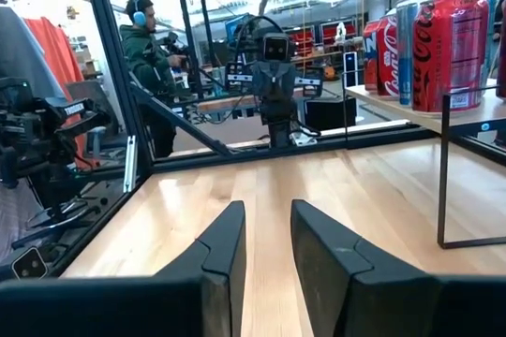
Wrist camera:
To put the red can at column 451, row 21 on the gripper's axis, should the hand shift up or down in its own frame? Up
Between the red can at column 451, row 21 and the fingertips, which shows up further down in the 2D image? The fingertips
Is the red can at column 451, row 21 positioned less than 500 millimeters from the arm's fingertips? Yes
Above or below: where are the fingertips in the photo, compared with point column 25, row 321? Above
